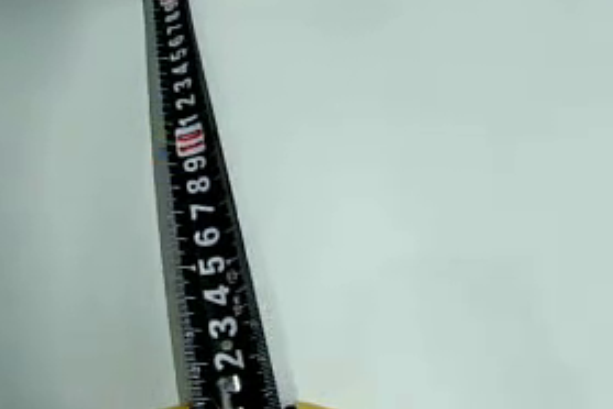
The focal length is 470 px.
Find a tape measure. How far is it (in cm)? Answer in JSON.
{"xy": [216, 313], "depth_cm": 13.5}
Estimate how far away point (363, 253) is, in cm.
15.6
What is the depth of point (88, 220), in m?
0.166
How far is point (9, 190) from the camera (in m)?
0.174
